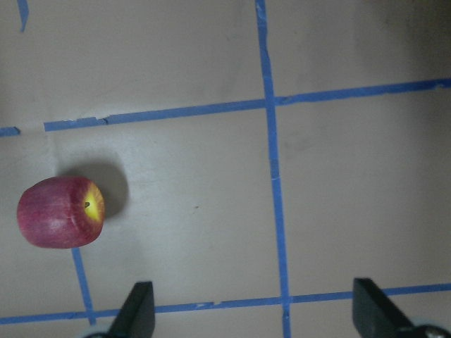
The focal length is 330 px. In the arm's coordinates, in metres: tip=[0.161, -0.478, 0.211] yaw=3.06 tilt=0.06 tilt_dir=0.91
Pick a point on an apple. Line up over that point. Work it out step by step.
Apple: at (61, 209)
Where the gripper would land: (243, 189)
Error right in the image ≈ -0.177 m
Error up in the image ≈ -0.002 m
Image right, in the arm's axes = (cos(yaw), sin(yaw)) = (cos(3.06), sin(3.06)) = (-0.997, 0.082)
Image up, in the arm's axes = (-sin(yaw), cos(yaw)) = (-0.082, -0.997)
Move = error right × image right + error up × image up = -0.177 × (-0.997, 0.082) + (-0.002) × (-0.082, -0.997) = (0.177, -0.013) m
Target = tip + move = (0.161, -0.478) + (0.177, -0.013) = (0.338, -0.491) m
Distance to move = √(0.177² + (-0.013)²) = 0.177 m
Lined up to begin with (within 0.02 m)? 0.177 ≥ 0.02, so no
